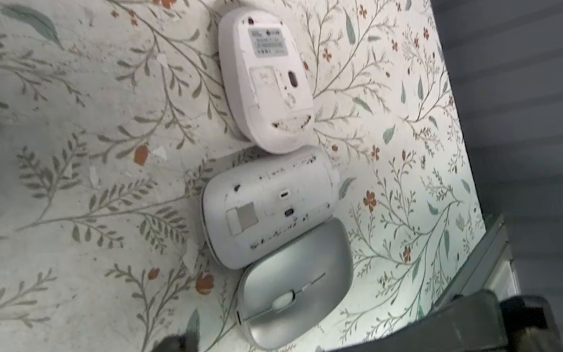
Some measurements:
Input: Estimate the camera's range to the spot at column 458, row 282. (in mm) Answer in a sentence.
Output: Along the camera's viewing axis, the spot at column 458, row 282 is 496 mm out.
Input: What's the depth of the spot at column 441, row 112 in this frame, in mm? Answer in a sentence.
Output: The spot at column 441, row 112 has a depth from the camera of 516 mm.
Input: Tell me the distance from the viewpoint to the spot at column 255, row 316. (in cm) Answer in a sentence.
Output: The camera sees the spot at column 255, row 316 at a depth of 27.1 cm.
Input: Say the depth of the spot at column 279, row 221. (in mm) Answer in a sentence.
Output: The estimated depth of the spot at column 279, row 221 from the camera is 275 mm.
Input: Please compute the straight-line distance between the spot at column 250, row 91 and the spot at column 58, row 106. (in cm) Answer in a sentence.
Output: The vector from the spot at column 250, row 91 to the spot at column 58, row 106 has a length of 10.1 cm.
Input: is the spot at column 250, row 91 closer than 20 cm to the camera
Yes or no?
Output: no
